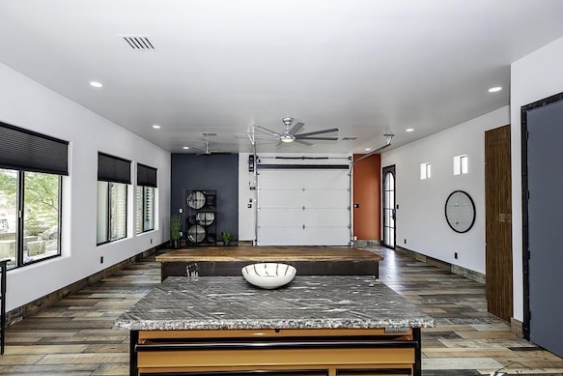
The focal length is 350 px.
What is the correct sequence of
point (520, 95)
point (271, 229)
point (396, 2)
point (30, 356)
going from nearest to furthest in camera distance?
1. point (396, 2)
2. point (30, 356)
3. point (520, 95)
4. point (271, 229)

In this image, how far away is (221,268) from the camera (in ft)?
13.0

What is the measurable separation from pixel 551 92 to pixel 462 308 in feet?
8.48

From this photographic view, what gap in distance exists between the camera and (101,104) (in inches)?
190

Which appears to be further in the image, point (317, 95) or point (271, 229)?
point (271, 229)

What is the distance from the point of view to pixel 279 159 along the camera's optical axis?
960 cm

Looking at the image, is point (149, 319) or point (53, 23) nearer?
point (149, 319)

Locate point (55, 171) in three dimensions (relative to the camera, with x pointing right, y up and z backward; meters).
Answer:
(-2.79, 0.20, -4.30)

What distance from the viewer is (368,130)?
6.67 meters

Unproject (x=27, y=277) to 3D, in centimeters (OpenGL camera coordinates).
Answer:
(-279, -99, -379)

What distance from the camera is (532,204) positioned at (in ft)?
10.7

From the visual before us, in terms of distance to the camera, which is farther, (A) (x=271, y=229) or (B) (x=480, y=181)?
(A) (x=271, y=229)

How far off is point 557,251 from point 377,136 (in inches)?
181

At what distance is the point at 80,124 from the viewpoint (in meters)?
4.89

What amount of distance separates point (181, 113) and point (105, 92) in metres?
1.20

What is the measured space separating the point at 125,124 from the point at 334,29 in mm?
4567

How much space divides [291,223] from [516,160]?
6607 millimetres

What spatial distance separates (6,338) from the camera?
3.22 metres

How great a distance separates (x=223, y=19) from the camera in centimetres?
256

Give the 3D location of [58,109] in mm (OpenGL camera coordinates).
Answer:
(-2776, 971, -4347)

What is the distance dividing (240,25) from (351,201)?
24.8 ft

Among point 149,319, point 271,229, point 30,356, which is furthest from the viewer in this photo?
point 271,229

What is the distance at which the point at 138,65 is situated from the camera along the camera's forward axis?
339cm
